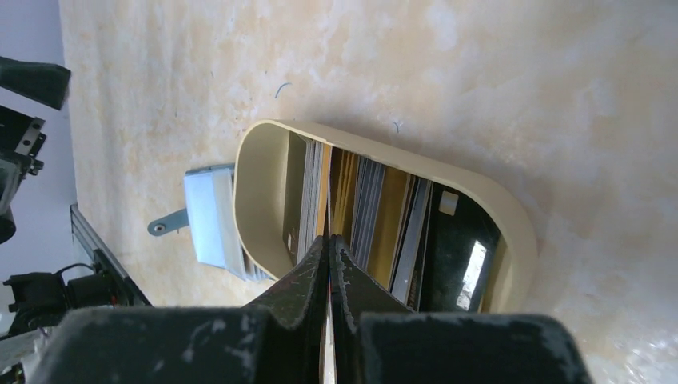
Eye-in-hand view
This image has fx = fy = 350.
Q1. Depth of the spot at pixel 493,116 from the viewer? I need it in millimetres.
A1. Depth: 167 millimetres.

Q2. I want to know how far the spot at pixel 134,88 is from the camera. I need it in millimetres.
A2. Around 461 millimetres.

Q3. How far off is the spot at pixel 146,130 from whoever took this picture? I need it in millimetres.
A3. Roughly 453 millimetres.

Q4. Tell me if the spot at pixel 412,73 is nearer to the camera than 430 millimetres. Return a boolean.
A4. True

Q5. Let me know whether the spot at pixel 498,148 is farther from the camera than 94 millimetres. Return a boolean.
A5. True

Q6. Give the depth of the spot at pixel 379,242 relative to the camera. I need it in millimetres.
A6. Close to 190 millimetres.

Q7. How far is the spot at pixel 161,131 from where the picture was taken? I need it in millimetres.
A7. Approximately 423 millimetres.

